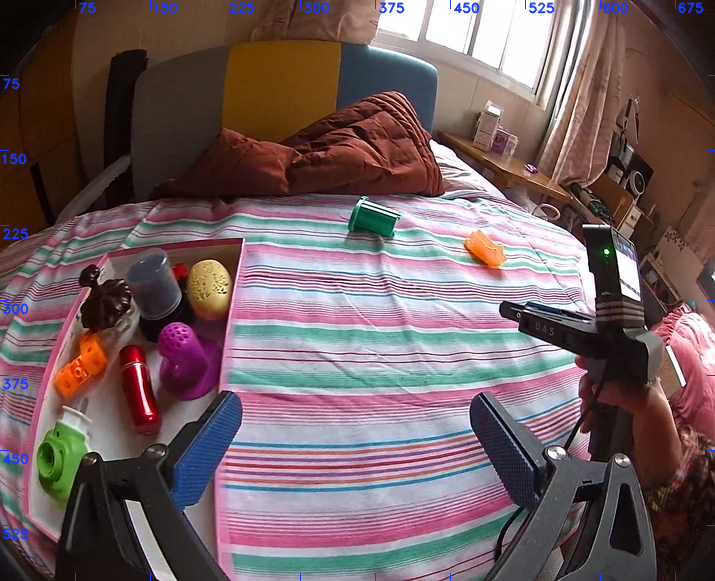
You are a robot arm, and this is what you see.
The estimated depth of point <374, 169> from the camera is 0.410 meters.
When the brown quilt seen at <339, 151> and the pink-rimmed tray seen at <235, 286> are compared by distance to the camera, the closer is the pink-rimmed tray.
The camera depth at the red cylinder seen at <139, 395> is 0.141 meters.
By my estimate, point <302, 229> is 0.339 meters from the camera.
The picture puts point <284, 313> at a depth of 0.241 meters.
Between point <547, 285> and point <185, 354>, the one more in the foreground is point <185, 354>.
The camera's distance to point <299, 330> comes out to 0.234 meters.
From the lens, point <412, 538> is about 0.130 meters away.
